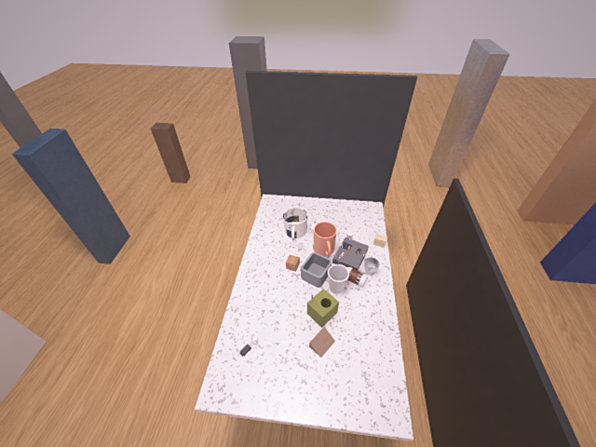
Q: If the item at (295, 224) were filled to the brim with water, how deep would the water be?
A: approximately 78mm
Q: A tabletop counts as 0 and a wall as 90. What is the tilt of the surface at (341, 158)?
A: approximately 90°
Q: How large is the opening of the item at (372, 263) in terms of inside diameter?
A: approximately 47mm
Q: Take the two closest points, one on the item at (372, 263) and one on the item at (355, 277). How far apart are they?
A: approximately 21mm
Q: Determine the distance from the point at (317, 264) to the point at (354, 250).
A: approximately 150mm
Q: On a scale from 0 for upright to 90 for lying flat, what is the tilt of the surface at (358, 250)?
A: approximately 89°
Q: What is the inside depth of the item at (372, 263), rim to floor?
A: approximately 43mm
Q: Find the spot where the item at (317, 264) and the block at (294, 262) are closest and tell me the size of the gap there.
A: approximately 26mm
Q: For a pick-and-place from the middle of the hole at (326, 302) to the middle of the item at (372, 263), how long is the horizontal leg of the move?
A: approximately 243mm
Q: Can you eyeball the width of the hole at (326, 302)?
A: approximately 34mm
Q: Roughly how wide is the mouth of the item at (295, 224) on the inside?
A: approximately 91mm
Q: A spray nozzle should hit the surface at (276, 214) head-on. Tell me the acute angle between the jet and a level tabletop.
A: approximately 90°
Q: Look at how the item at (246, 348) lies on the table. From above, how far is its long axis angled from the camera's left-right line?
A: approximately 48°
